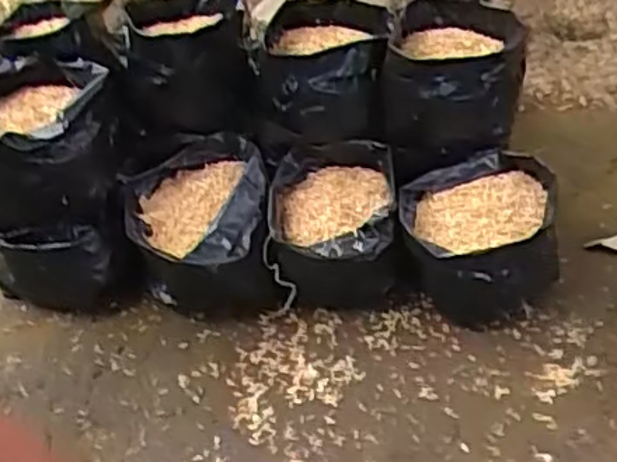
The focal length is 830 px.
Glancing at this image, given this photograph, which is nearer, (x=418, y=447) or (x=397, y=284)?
(x=418, y=447)

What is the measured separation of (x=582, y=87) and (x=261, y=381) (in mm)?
657

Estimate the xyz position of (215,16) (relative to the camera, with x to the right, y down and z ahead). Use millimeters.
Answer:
(-106, -244, 942)

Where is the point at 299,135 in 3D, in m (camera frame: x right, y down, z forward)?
(-0.010, -0.104, 0.891)

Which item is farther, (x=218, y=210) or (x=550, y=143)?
(x=550, y=143)

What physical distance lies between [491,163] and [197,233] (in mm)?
319

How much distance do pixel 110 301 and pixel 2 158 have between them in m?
0.194

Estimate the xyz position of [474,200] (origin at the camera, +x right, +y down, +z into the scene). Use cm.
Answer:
(17.3, -3.1, 85.5)

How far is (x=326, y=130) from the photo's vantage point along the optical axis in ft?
2.893

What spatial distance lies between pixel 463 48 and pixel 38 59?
1.517ft

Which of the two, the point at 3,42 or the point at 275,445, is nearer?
the point at 275,445

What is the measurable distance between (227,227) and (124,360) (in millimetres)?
169

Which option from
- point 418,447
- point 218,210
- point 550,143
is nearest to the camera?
point 418,447

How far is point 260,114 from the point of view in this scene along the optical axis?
35.00 inches

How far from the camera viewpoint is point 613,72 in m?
1.156

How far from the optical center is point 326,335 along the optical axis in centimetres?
84.4

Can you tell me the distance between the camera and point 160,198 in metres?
0.882

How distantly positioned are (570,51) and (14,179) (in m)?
0.796

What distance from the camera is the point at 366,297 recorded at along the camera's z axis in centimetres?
86.7

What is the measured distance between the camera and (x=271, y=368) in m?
0.816

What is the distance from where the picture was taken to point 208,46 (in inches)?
34.43

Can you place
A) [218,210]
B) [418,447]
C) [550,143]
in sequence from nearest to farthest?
[418,447] < [218,210] < [550,143]

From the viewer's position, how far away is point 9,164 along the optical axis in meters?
0.758
